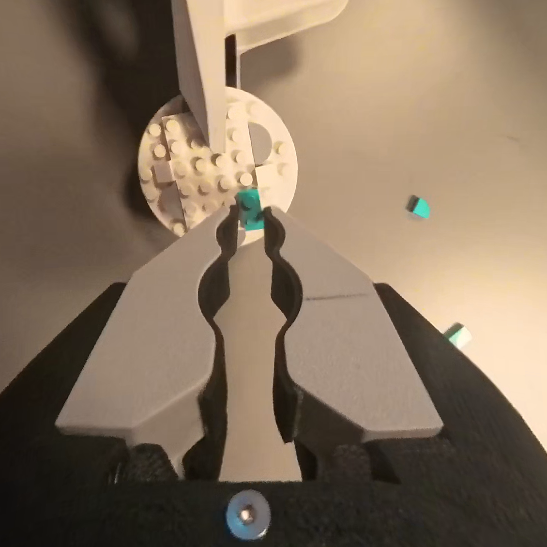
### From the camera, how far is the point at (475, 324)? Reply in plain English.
The depth is 20cm.

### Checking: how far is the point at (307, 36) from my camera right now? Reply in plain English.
Approximately 17cm.

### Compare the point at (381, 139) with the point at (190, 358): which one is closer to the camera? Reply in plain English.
Should be the point at (190, 358).

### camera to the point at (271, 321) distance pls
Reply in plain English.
19cm, roughly.

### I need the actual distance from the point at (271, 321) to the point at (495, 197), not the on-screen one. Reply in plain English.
Roughly 13cm in a straight line.

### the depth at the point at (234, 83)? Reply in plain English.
Its depth is about 15cm.

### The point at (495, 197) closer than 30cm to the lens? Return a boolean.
true

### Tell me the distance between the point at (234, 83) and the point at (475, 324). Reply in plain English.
About 16cm.

